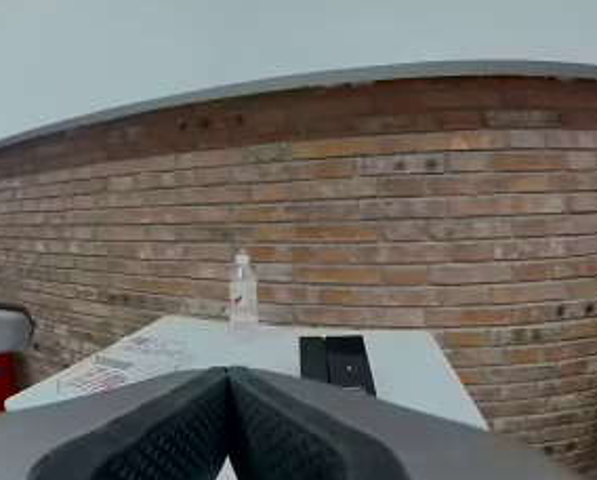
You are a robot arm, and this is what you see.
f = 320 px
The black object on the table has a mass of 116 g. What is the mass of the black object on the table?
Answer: 116 g
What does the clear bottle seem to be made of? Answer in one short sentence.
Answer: It seems to be made of clear plastic.
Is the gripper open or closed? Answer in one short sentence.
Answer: The gripper is closed.
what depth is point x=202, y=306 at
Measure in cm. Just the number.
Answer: 98.4
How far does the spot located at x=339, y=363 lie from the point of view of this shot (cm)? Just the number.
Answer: 55.2
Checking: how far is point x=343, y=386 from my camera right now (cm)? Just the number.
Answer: 50.8
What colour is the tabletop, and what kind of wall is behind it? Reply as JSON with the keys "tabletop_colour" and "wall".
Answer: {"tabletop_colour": "white", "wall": "brick"}
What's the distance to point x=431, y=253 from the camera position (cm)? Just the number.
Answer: 87.4
